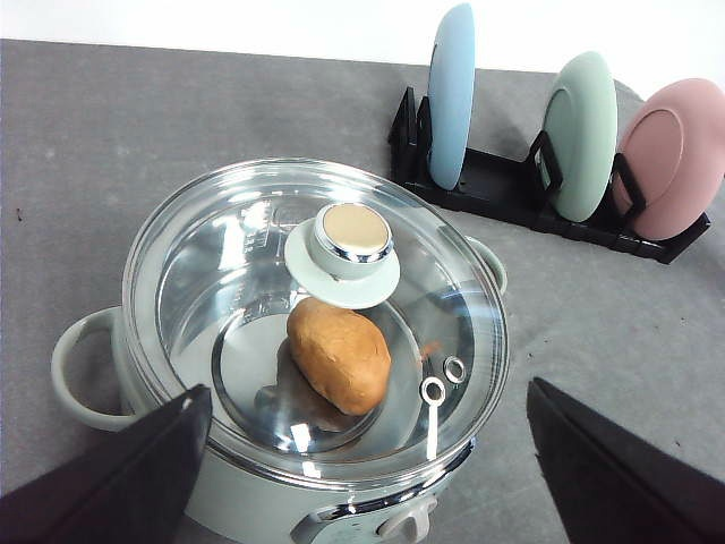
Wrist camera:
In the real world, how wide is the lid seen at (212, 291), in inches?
I'd say 9.3 in.
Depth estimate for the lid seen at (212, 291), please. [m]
It's 0.381 m away.
